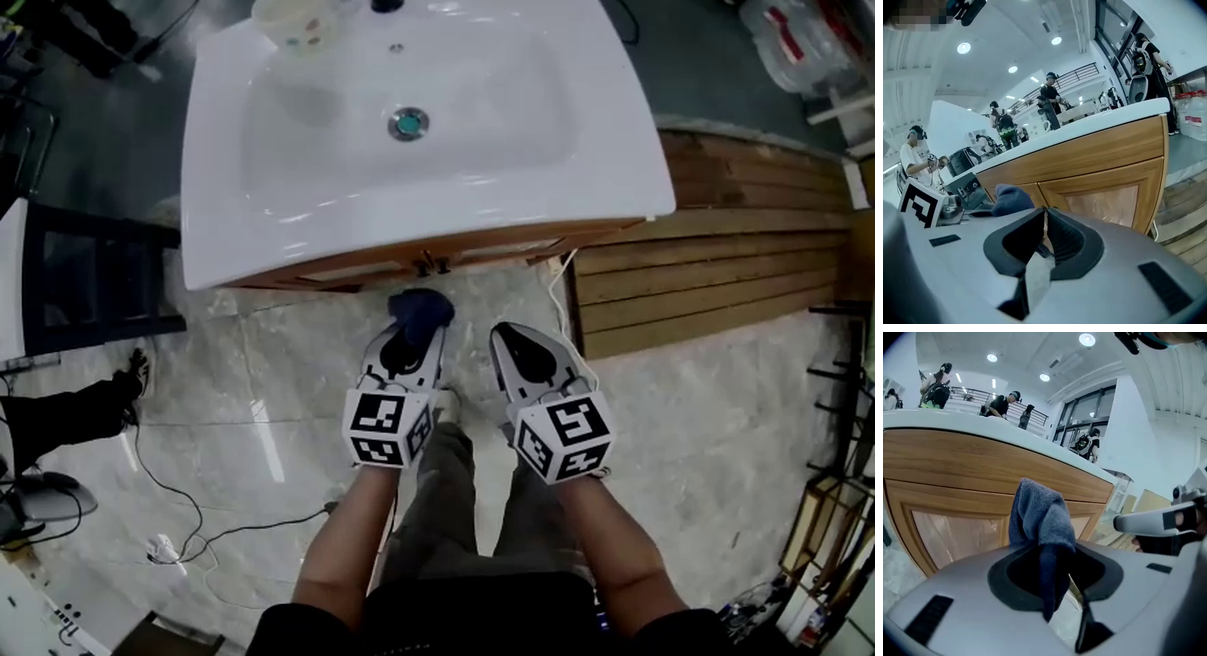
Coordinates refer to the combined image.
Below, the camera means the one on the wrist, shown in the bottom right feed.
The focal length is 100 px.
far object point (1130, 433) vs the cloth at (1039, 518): point (1130, 433)
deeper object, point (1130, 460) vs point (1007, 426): point (1130, 460)
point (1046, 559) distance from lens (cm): 7
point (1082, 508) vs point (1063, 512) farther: point (1082, 508)
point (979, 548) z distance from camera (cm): 16
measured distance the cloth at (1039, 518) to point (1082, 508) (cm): 19
